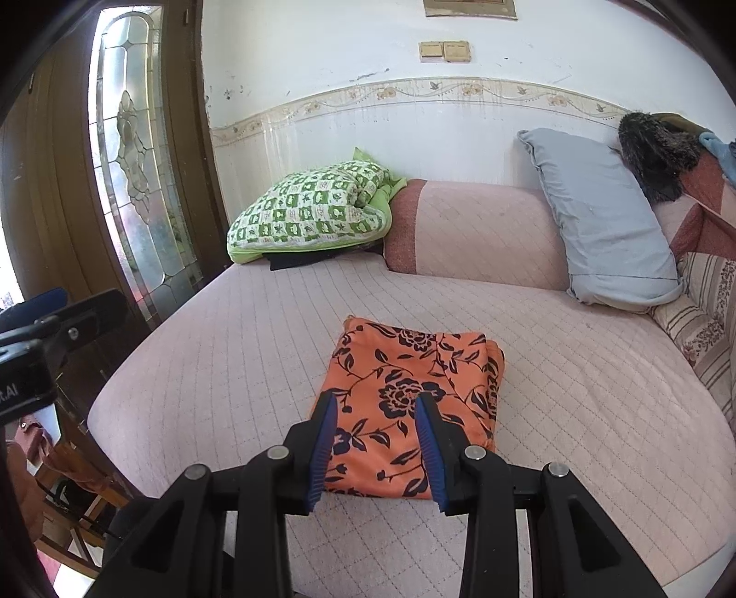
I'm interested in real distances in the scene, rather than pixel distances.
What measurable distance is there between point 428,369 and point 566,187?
0.60m

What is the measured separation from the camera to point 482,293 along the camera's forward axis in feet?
2.13

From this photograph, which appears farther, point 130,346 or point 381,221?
point 130,346

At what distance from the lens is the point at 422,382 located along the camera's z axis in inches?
14.32

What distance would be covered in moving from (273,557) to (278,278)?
2.576ft

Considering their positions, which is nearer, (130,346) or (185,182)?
(130,346)

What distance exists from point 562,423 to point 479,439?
6.93 inches

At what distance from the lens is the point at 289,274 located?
780 mm

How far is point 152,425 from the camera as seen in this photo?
0.36 metres

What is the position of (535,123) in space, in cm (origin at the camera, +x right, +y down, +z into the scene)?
(55.6, -68.1, 66.4)

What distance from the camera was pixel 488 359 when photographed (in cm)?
38.7

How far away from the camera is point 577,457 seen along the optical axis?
282 mm

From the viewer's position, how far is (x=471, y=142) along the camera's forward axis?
2.603 feet

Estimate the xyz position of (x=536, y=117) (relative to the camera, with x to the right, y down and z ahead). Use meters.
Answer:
(0.559, -0.704, 0.647)

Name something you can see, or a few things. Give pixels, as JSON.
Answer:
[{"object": "folded orange garment", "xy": [410, 405]}]

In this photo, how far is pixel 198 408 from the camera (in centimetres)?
40.0

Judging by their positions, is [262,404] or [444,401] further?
[262,404]

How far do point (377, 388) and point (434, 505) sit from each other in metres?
0.17
